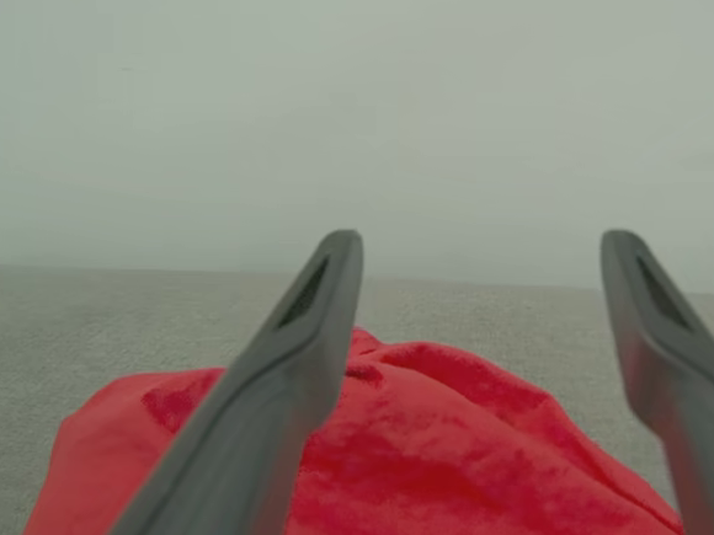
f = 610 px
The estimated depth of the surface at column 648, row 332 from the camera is 8 cm.
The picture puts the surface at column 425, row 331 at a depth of 43 cm.
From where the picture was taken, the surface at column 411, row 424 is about 25 cm away.
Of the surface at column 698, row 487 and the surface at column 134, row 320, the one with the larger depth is the surface at column 134, row 320.
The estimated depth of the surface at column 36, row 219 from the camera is 86 cm.
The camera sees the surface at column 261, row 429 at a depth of 8 cm.
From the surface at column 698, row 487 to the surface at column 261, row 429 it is 5 cm.
